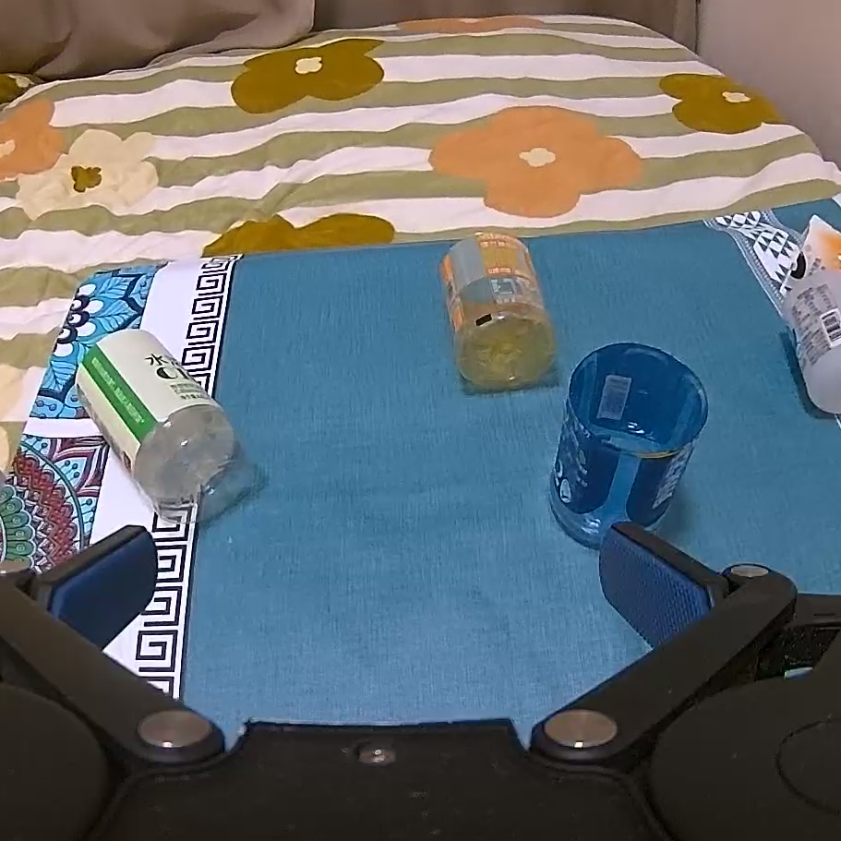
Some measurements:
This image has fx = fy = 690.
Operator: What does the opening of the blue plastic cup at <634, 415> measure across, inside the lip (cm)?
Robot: 6
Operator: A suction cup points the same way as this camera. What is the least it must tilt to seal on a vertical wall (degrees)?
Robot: 52
